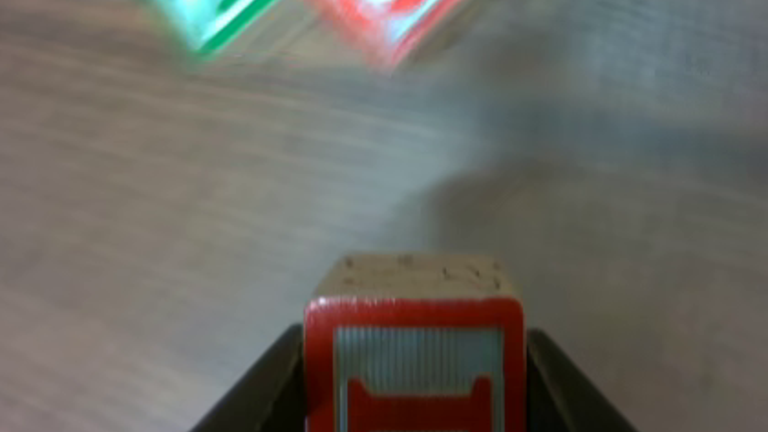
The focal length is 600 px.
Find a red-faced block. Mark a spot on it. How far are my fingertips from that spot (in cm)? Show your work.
Where the fingertips would meet: pixel (414, 360), depth ≈ 9.5 cm
Red-faced block: pixel (414, 337), depth ≈ 7.9 cm
Ahead = object depth - fingertip depth = 7.9 - 9.5 = -1.6 cm
Right of the fingertips ≈ 0.0 cm
Down from the fingertips ≈ -0.9 cm
Straight-line distance = √(ahead² + right² + down²) = √((-1.6)² + 0.0² + (-0.9)²) = 1.8 cm
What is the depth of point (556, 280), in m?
0.15
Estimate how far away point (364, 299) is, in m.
0.08
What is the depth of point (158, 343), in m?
0.17
